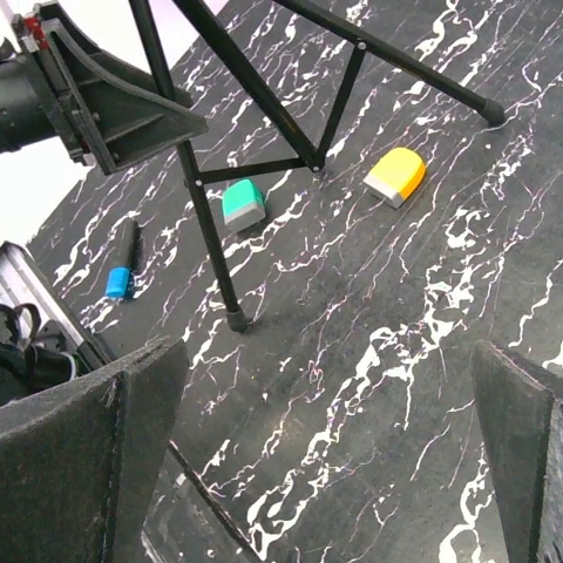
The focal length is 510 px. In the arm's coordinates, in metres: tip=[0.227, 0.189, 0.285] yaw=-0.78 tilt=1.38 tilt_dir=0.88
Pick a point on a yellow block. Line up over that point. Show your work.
Yellow block: at (394, 176)
Where the gripper would land: (497, 468)
Gap right in the image ~ -0.055 m
Gap up in the image ~ 0.266 m
Image right, in the arm's axes = (cos(yaw), sin(yaw)) = (cos(-0.78), sin(-0.78)) = (0.711, -0.703)
Image up, in the arm's axes = (-sin(yaw), cos(yaw)) = (0.703, 0.711)
Move = gap right * image right + gap up * image up = -0.055 * (0.711, -0.703) + 0.266 * (0.703, 0.711) = (0.148, 0.228) m
Target = tip + move = (0.227, 0.189) + (0.148, 0.228) = (0.375, 0.417) m
Length of the move = sqrt(0.148**2 + 0.228**2) = 0.272 m
Lined up to begin with (within 0.02 m)? 0.272 >= 0.02, so no
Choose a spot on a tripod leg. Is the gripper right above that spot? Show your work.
Tripod leg: at (488, 106)
Where the gripper would land: (497, 468)
Gap right in the image ~ 0.041 m
Gap up in the image ~ 0.325 m
Image right, in the arm's axes = (cos(yaw), sin(yaw)) = (cos(-0.78), sin(-0.78)) = (0.711, -0.703)
Image up, in the arm's axes = (-sin(yaw), cos(yaw)) = (0.703, 0.711)
Move = gap right * image right + gap up * image up = 0.041 * (0.711, -0.703) + 0.325 * (0.703, 0.711) = (0.258, 0.202) m
Target = tip + move = (0.227, 0.189) + (0.258, 0.202) = (0.485, 0.391) m
Length of the move = sqrt(0.258**2 + 0.202**2) = 0.328 m
Lined up (within 0.02 m)? 0.328 >= 0.02, so no
